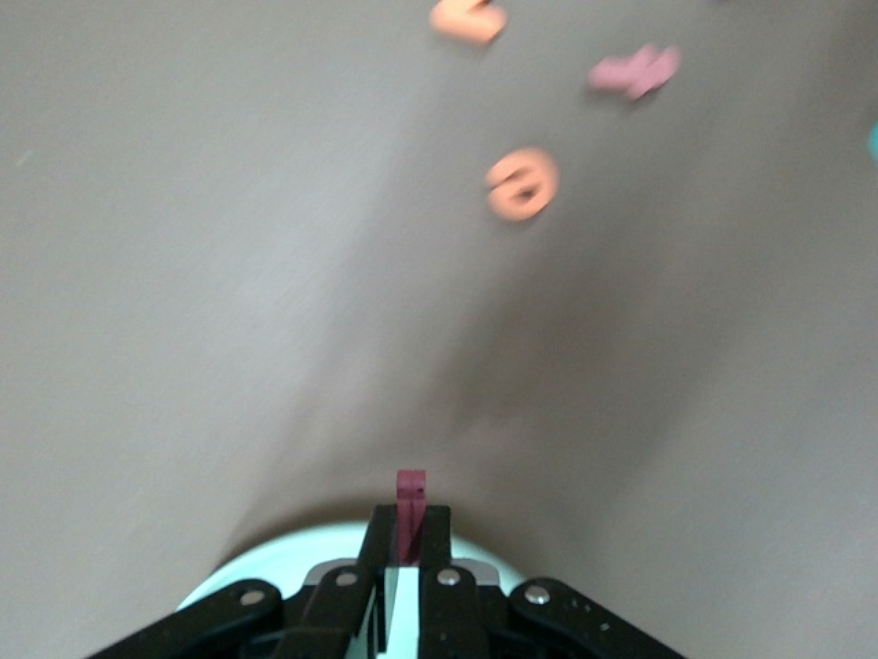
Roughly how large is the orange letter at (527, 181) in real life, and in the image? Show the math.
True span ≈ 3.2 cm
Opposite edges: (488, 201), (556, 167)
Span in pixels = √((556 - 488)² + (201 - 167)²) = 76 px
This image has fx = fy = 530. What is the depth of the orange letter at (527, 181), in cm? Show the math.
Depth = focal length × true span / span in pixels = 530 × 3.2 / 76 = 22.3 cm
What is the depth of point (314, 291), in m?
0.227
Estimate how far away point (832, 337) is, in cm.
24.3
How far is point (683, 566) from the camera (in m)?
0.258
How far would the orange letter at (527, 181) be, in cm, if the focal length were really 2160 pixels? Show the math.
Depth = focal length × true span / span in pixels = 2160 × 3.2 / 76 = 90.9 cm
